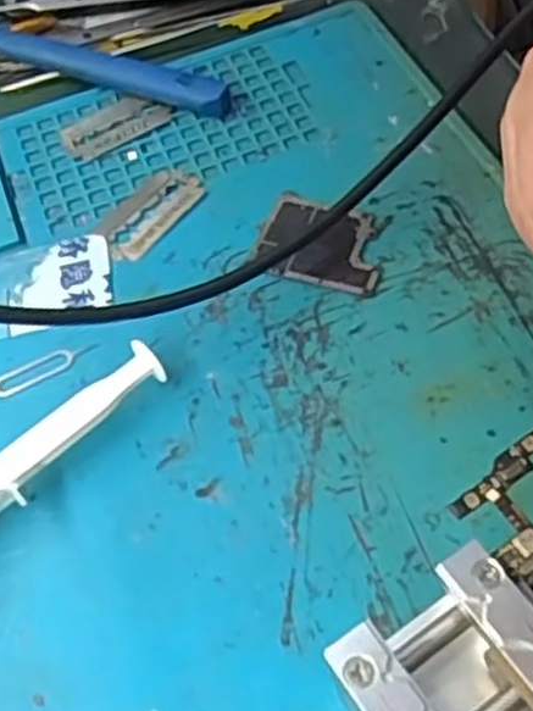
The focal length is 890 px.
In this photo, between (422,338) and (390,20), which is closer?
(422,338)

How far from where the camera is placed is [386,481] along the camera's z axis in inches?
9.49

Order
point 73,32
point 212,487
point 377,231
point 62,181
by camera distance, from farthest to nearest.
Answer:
point 73,32, point 62,181, point 377,231, point 212,487

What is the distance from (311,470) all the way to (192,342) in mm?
58

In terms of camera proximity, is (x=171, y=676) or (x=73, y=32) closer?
(x=171, y=676)

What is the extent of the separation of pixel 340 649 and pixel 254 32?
25.6 cm

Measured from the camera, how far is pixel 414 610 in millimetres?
221

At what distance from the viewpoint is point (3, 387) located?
277 mm

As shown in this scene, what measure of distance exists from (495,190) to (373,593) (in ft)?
0.464

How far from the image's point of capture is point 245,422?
0.258m

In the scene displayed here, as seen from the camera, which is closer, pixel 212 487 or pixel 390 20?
pixel 212 487

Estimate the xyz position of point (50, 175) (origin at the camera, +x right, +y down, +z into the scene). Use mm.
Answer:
(-77, -66, 327)

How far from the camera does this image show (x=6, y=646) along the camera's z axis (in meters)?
0.232

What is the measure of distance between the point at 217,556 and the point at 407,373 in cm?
7.5

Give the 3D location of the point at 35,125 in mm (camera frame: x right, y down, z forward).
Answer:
(-87, -88, 343)

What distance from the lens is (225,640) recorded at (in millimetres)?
225

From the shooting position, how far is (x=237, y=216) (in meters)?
0.302

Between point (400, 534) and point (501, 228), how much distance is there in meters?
0.110

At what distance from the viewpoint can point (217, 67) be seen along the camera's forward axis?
0.349 metres

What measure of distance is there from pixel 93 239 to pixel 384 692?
18.1 centimetres

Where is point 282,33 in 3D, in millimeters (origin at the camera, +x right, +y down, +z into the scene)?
(7, -130, 354)

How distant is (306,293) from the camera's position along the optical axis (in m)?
0.280

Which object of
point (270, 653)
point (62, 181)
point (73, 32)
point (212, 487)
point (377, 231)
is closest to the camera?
point (270, 653)
